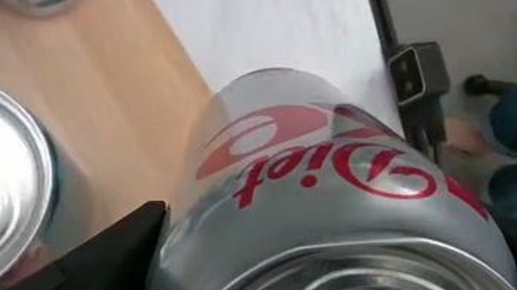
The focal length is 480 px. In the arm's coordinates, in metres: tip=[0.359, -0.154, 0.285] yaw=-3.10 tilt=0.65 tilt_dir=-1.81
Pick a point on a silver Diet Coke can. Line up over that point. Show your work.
Silver Diet Coke can: at (337, 255)
Spot straight below the gripper: (304, 222)
Error right in the picture ≈ -0.008 m (measured parallel to the ground, though from here the point appears right of the landing spot)
Error up in the picture ≈ -0.009 m
Picture right, in the arm's axes = (cos(yaw), sin(yaw)) = (cos(-3.10), sin(-3.10)) = (-0.999, -0.042)
Picture up, in the arm's axes = (-sin(yaw), cos(yaw)) = (0.042, -0.999)
Move = error right × picture right + error up × picture up = -0.008 × (-0.999, -0.042) + (-0.009) × (0.042, -0.999) = (0.008, 0.009) m
New position = tip + move = (0.359, -0.154) + (0.008, 0.009) = (0.367, -0.145) m
Distance to move = √(0.008² + 0.009²) = 0.012 m
Lined up to begin with (within 0.02 m)? 0.012 < 0.02, so yes
